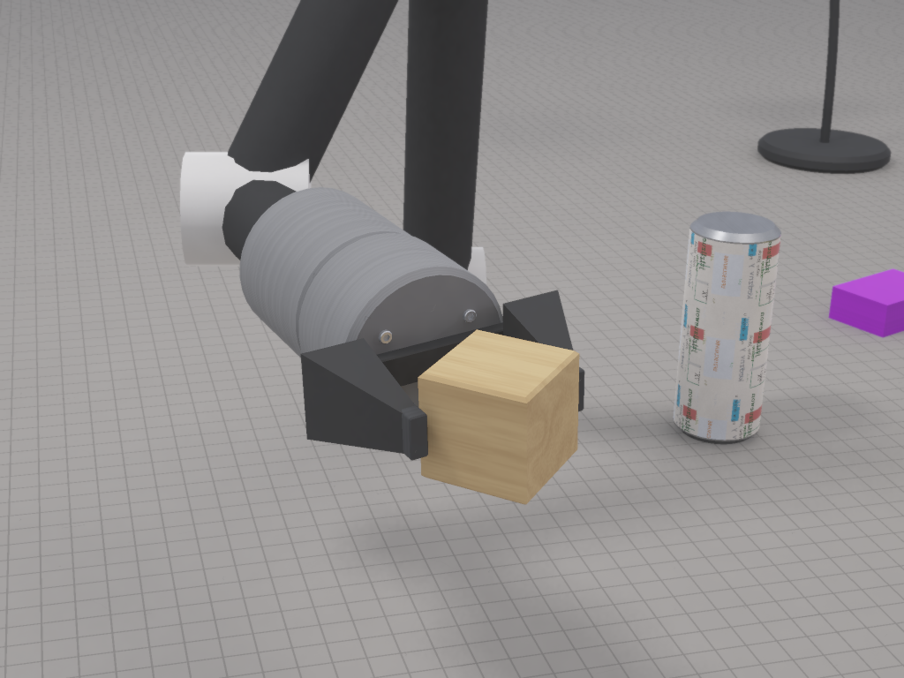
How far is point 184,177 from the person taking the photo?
0.63 meters

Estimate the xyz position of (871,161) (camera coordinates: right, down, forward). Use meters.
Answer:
(0.434, -0.184, 1.475)

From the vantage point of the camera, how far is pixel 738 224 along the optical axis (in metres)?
0.84

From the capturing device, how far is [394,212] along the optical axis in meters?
1.31

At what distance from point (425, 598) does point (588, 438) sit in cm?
21.0

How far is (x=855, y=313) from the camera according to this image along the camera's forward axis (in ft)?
3.47

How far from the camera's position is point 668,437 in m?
0.88

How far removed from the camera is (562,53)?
6.824 ft

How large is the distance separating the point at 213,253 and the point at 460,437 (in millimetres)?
222

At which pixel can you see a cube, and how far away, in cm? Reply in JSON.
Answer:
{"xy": [500, 415], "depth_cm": 45.0}

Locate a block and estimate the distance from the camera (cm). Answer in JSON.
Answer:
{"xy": [871, 303], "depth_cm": 104.4}

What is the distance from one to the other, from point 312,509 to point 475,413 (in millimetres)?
344

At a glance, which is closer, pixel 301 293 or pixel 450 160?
pixel 301 293

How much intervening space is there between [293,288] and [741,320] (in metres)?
0.37

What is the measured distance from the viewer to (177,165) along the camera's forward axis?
4.752ft

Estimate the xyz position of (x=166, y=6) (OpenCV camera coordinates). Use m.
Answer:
(-0.481, -0.559, 2.403)

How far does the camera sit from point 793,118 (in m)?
1.71

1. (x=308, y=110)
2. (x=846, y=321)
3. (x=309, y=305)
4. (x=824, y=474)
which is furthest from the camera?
(x=846, y=321)

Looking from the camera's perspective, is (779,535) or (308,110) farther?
(779,535)
